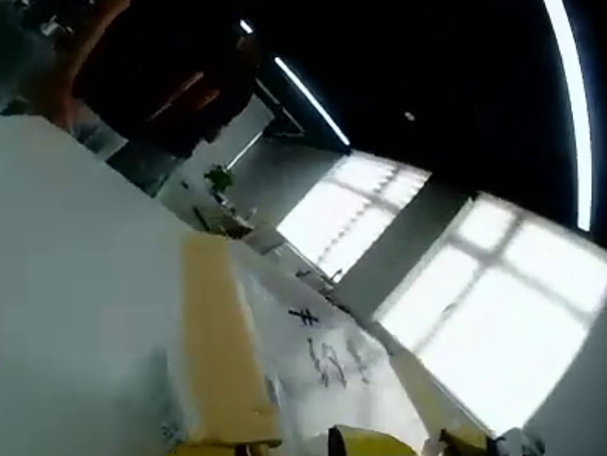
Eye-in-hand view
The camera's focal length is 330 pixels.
**Question:** Work out how far the surface at [42, 245] is from the camera's viewpoint.
**Answer:** approximately 0.26 meters

**Question:** How far off is the surface at [491, 363] from whoever took this picture?
**Answer:** approximately 2.09 meters

**Question:** Estimate how far from the lens the surface at [511, 270] is.
**Answer:** approximately 2.45 meters

**Question:** Checking: how far is the surface at [31, 345] from my camera right now?
**Answer:** approximately 0.16 meters

**Question:** What's the distance to the surface at [409, 343] from the camera position?
**Answer:** approximately 2.67 meters

